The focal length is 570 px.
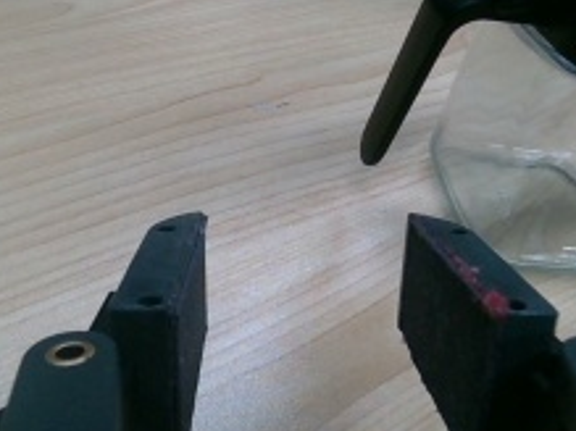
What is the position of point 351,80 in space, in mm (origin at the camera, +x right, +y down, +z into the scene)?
(28, -61, 262)

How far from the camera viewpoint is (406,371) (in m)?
0.15

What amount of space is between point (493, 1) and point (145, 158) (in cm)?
11.7

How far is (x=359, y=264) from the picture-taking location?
17.7 cm

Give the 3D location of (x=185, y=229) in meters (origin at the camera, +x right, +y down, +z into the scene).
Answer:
(-0.017, 0.002, 0.095)

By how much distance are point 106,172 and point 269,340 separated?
0.08 meters

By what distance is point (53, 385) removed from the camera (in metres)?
0.06

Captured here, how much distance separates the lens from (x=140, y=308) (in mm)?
71

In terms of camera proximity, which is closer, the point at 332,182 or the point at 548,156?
the point at 548,156

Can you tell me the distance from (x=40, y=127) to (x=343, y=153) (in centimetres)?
11.1

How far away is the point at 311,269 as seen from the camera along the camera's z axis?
172 millimetres

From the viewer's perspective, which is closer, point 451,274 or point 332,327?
point 451,274

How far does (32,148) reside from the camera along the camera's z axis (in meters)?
0.19

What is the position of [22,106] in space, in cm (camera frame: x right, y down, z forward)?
(-9.9, -4.0, 20.6)

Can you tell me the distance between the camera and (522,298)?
0.08m

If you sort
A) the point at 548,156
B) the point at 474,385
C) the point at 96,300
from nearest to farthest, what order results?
the point at 474,385 < the point at 96,300 < the point at 548,156

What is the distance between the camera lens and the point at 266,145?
214 millimetres

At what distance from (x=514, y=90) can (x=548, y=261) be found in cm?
5.9

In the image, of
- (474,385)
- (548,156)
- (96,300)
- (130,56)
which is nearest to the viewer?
(474,385)

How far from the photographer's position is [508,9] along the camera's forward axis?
0.15 metres

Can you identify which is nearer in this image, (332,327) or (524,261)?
(332,327)

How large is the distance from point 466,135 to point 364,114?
57mm

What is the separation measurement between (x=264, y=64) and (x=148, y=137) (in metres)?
0.08
